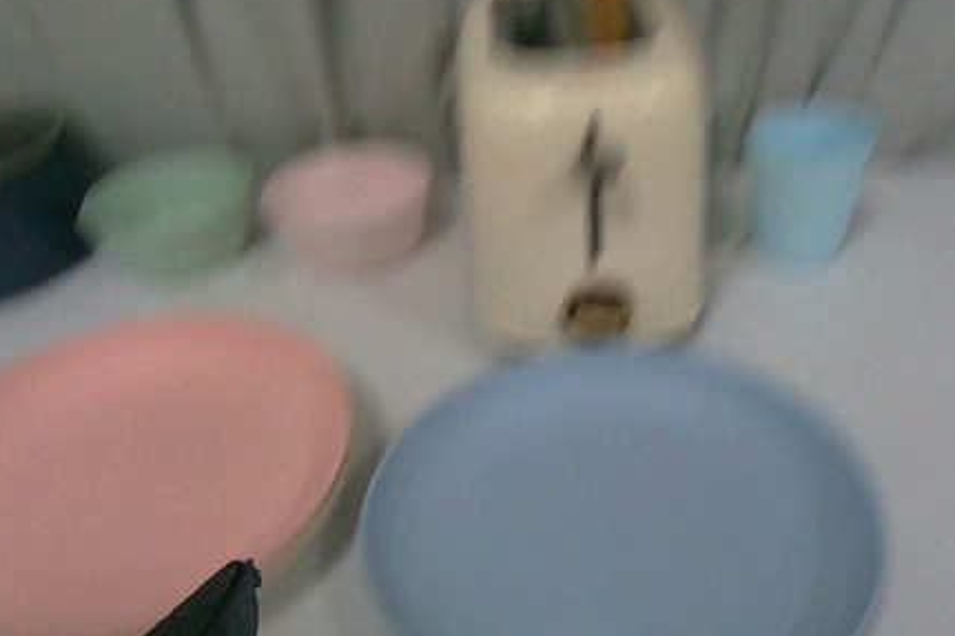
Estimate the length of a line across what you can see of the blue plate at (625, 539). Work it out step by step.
Real span ≈ 21.6 cm
Edges: (378, 589), (871, 499)
Span in the image = √((871 - 378)² + (589 - 499)²) = 501 px
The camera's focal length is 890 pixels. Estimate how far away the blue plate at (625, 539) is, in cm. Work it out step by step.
Distance from the camera = focal length × real span / span in the image = 890 × 21.6 / 501 = 38.4 cm
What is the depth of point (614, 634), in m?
0.364
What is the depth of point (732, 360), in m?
0.509
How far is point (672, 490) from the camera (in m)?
0.421
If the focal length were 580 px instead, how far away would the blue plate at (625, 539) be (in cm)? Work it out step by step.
Distance from the camera = focal length × real span / span in the image = 580 × 21.6 / 501 = 25.0 cm
